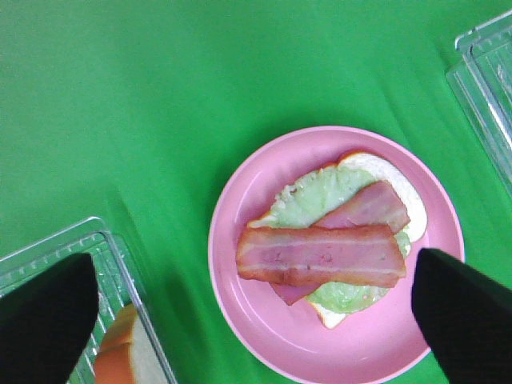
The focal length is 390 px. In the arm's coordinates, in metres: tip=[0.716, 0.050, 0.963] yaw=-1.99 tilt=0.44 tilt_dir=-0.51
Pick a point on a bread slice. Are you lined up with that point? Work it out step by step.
Bread slice: at (126, 360)
Going straight down, the gripper lands at: (237, 231)
Error right in the image ≈ -0.063 m
Error up in the image ≈ -0.064 m
Image right, in the arm's axes = (cos(yaw), sin(yaw)) = (cos(-1.99), sin(-1.99)) = (-0.407, -0.913)
Image up, in the arm's axes = (-sin(yaw), cos(yaw)) = (0.913, -0.407)
Move = error right × image right + error up × image up = -0.063 × (-0.407, -0.913) + (-0.064) × (0.913, -0.407) = (-0.033, 0.084) m
Target = tip + move = (0.716, 0.050) + (-0.033, 0.084) = (0.683, 0.134) m
Distance to move = √((-0.033)² + 0.084²) = 0.090 m
Lined up (within 0.02 m)? 0.090 ≥ 0.02, so no
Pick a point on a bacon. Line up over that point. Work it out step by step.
Bacon: at (360, 255)
Going straight down, the gripper lands at: (237, 231)
Error right in the image ≈ 0.099 m
Error up in the image ≈ -0.017 m
Image right, in the arm's axes = (cos(yaw), sin(yaw)) = (cos(-1.99), sin(-1.99)) = (-0.407, -0.913)
Image up, in the arm's axes = (-sin(yaw), cos(yaw)) = (0.913, -0.407)
Move = error right × image right + error up × image up = 0.099 × (-0.407, -0.913) + (-0.017) × (0.913, -0.407) = (-0.056, -0.083) m
Target = tip + move = (0.716, 0.050) + (-0.056, -0.083) = (0.660, -0.033) m
Distance to move = √((-0.056)² + (-0.083)²) = 0.100 m
Lined up already (within 0.02 m)? 0.100 ≥ 0.02, so no
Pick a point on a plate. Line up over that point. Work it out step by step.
Plate: at (378, 343)
Going straight down, the gripper lands at: (237, 231)
Error right in the image ≈ 0.119 m
Error up in the image ≈ -0.092 m
Image right, in the arm's axes = (cos(yaw), sin(yaw)) = (cos(-1.99), sin(-1.99)) = (-0.407, -0.913)
Image up, in the arm's axes = (-sin(yaw), cos(yaw)) = (0.913, -0.407)
Move = error right × image right + error up × image up = 0.119 × (-0.407, -0.913) + (-0.092) × (0.913, -0.407) = (-0.132, -0.071) m
Target = tip + move = (0.716, 0.050) + (-0.132, -0.071) = (0.584, -0.021) m
Distance to move = √((-0.132)² + (-0.071)²) = 0.150 m
Lined up already (within 0.02 m)? 0.150 ≥ 0.02, so no
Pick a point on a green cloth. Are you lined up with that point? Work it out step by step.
Green cloth: at (136, 103)
Going straight down, the gripper lands at: (237, 231)
Error right in the image ≈ -0.092 m
Error up in the image ≈ 0.111 m
Image right, in the arm's axes = (cos(yaw), sin(yaw)) = (cos(-1.99), sin(-1.99)) = (-0.407, -0.913)
Image up, in the arm's axes = (-sin(yaw), cos(yaw)) = (0.913, -0.407)
Move = error right × image right + error up × image up = -0.092 × (-0.407, -0.913) + 0.111 × (0.913, -0.407) = (0.139, 0.039) m
Target = tip + move = (0.716, 0.050) + (0.139, 0.039) = (0.855, 0.089) m
Distance to move = √(0.139² + 0.039²) = 0.144 m
Lined up (within 0.02 m)? 0.144 ≥ 0.02, so no
